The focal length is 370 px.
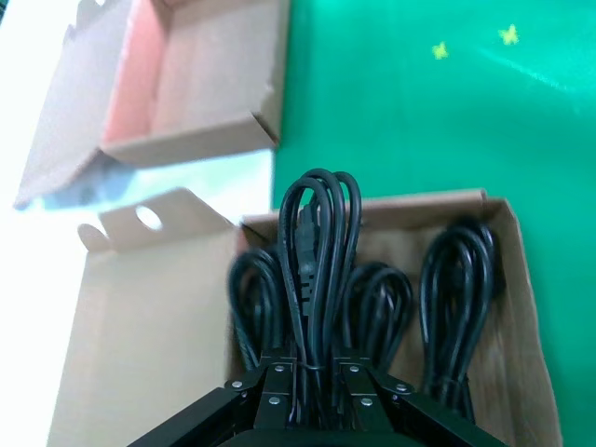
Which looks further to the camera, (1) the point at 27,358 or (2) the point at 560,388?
(1) the point at 27,358

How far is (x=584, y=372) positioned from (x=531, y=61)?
0.222 meters

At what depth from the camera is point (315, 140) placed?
33.4 cm

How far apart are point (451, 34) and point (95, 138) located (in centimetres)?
34.5

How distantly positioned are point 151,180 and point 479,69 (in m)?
0.324

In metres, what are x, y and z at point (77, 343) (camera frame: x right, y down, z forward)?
(-0.204, 0.114, 0.339)

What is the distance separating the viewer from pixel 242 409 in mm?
107

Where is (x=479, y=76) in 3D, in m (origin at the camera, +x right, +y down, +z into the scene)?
(0.148, -0.116, 0.291)

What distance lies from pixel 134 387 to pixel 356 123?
290mm

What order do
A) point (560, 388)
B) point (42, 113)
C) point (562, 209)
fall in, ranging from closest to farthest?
point (560, 388) < point (562, 209) < point (42, 113)

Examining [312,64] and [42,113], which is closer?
[312,64]

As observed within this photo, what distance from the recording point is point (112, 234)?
0.335 metres

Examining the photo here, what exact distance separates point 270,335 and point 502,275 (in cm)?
15.4

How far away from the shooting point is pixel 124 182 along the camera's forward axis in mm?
396

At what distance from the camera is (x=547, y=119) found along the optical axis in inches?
10.24

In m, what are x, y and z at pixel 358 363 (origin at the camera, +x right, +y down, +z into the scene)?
(0.023, 0.052, 0.132)

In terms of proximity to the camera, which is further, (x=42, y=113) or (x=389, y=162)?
(x=42, y=113)

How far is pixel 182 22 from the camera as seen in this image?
44.8 centimetres

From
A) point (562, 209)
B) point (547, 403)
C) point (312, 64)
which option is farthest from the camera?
point (312, 64)

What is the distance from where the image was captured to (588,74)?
0.258 m

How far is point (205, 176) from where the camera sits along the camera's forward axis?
36.2cm

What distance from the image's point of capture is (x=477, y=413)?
223mm

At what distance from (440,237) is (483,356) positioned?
0.081 meters
